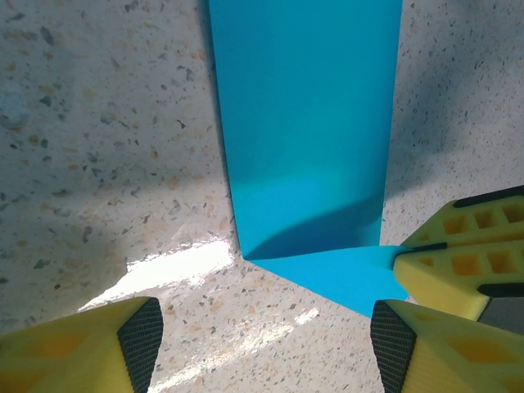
Prompt: Whether the blue sheet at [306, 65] is to the gripper's right.
Response: Yep.

Prompt: camera to the blue sheet distance pls
Give it in millimetres.
Response: 124

Prompt: Self-check: in my camera frame, up or down to aim at the blue sheet?
Response: up

